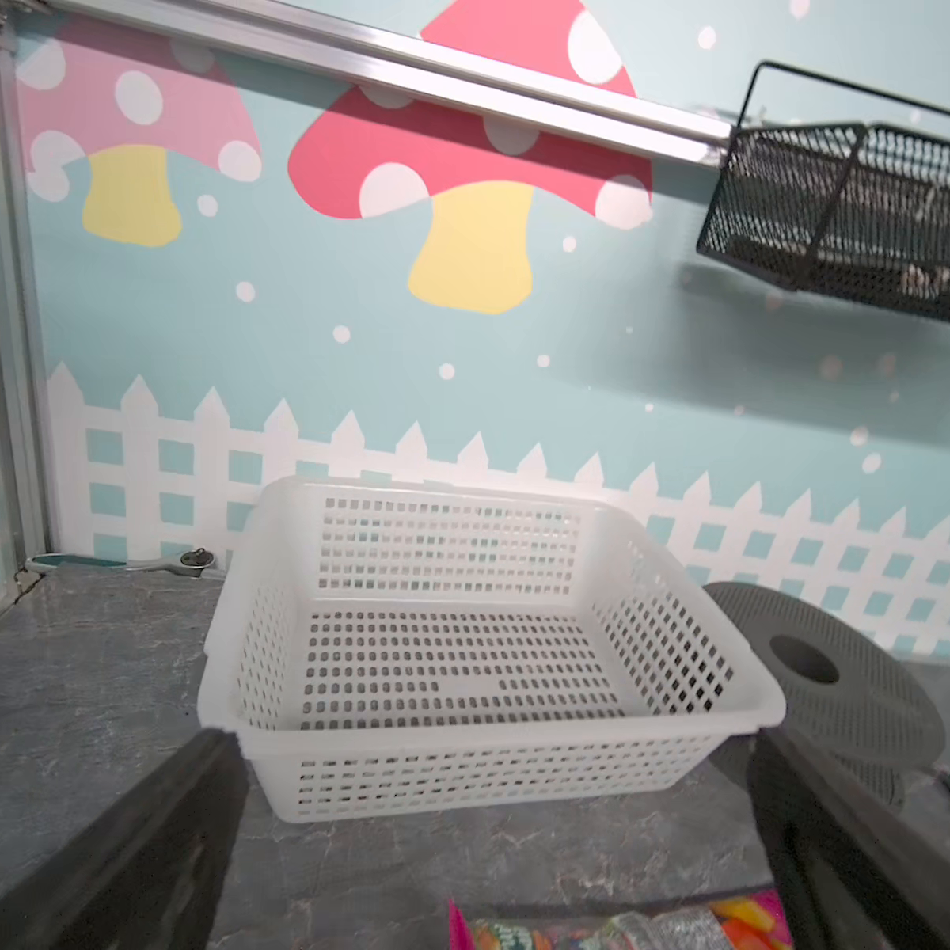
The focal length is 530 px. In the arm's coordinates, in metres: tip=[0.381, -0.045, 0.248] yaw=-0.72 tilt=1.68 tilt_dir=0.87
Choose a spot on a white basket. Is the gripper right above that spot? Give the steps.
White basket: pixel (461, 647)
Going straight down, the gripper lands: below the picture
Gap right in the picture ≈ 0.021 m
Gap up in the picture ≈ 0.323 m
Picture right, in the arm's axes = (cos(yaw), sin(yaw)) = (cos(-0.72), sin(-0.72)) = (0.752, -0.659)
Picture up, in the arm's axes = (-sin(yaw), cos(yaw)) = (0.659, 0.752)
Move = gap right × picture right + gap up × picture up = 0.021 × (0.752, -0.659) + 0.323 × (0.659, 0.752) = (0.229, 0.229) m
New position = tip + move = (0.381, -0.045) + (0.229, 0.229) = (0.610, 0.184) m
Length of the move = √(0.229² + 0.229²) = 0.324 m
Lined up (within 0.02 m)? 0.324 ≥ 0.02, so no
